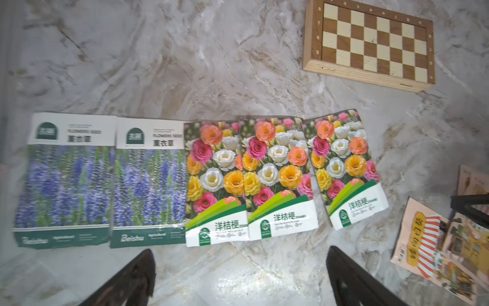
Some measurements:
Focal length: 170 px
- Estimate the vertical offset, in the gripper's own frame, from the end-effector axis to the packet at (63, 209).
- Move 7.2 centimeters down.
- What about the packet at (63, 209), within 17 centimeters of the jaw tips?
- No.
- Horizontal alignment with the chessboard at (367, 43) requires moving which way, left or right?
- That's right.
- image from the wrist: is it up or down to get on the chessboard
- It's up.
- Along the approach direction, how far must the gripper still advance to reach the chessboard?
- Looks like 29.1 centimeters.
